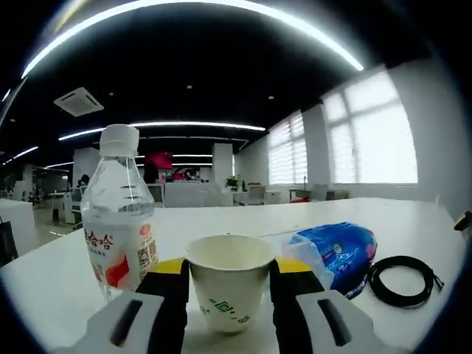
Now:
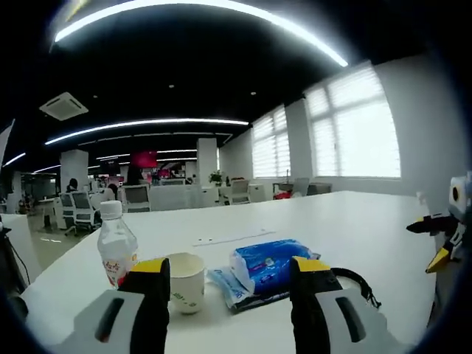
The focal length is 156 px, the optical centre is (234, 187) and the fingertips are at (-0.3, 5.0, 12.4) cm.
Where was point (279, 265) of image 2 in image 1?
[351, 251]
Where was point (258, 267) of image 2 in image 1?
[329, 255]
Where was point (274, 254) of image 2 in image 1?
[344, 238]
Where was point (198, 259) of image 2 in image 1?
[256, 243]
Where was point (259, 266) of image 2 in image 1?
[329, 254]
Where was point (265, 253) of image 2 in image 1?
[334, 236]
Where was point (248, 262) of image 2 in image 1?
[320, 248]
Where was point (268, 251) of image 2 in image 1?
[337, 234]
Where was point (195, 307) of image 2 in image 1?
[245, 323]
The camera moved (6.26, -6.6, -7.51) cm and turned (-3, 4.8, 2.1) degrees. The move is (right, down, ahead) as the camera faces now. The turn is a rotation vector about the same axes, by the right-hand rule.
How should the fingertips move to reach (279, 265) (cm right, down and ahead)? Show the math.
Same point in image 1: (351, 251)
Lens distortion: too large to triangulate
Estimated depth ≈ 23.7 cm
Right of the camera ≈ 7.8 cm
Down from the camera ≈ 13.4 cm
From the fingertips = (right, down, depth) − fingertips = (7.8, 13.4, 23.7) − (-0.3, 5.0, 12.4) = (8.1, 8.4, 11.3) cm
Would the fingertips close on that exact spot? no
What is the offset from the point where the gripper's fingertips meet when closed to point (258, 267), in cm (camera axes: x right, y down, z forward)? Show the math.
Same point in image 1: (329, 255)
Lens distortion: too large to triangulate
Estimated depth ≈ 23.3 cm
Right of the camera ≈ 4.1 cm
Down from the camera ≈ 13.3 cm
From the fingertips = (right, down, depth) − fingertips = (4.1, 13.3, 23.3) − (-0.3, 5.0, 12.4) = (4.4, 8.3, 10.9) cm
Would the fingertips close on that exact spot? no
